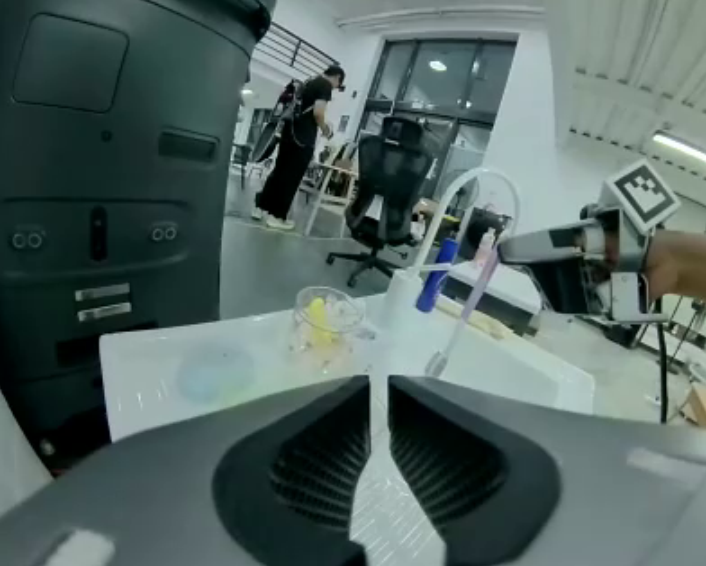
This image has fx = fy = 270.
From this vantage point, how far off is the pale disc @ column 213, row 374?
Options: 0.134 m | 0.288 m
0.288 m
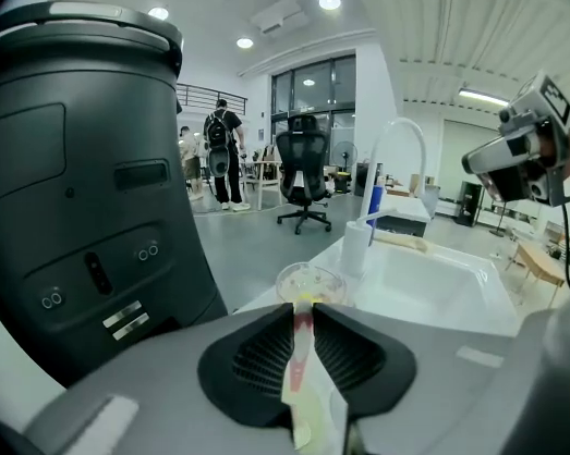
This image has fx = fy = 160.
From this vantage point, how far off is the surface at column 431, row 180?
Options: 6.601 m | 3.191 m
3.191 m
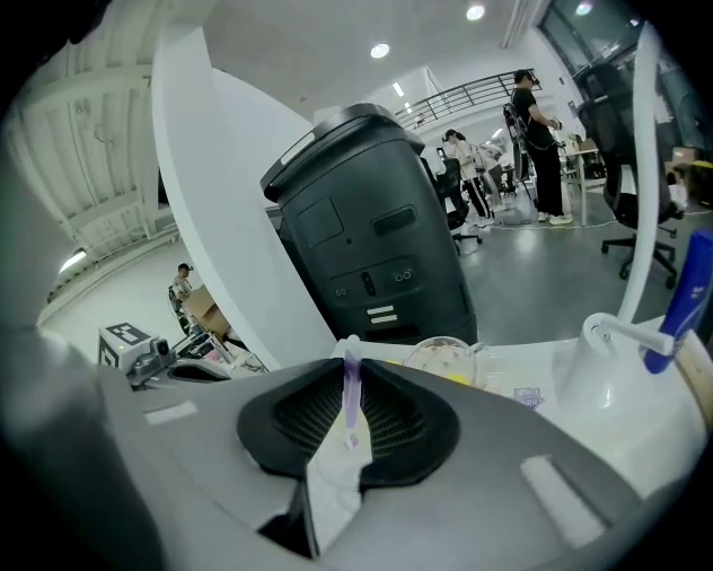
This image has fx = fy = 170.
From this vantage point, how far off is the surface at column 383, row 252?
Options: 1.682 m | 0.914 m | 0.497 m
0.497 m
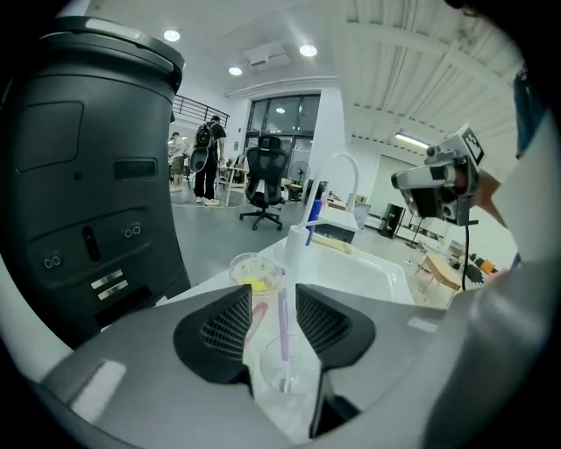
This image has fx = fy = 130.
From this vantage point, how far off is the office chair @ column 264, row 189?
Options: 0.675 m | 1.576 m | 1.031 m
1.576 m
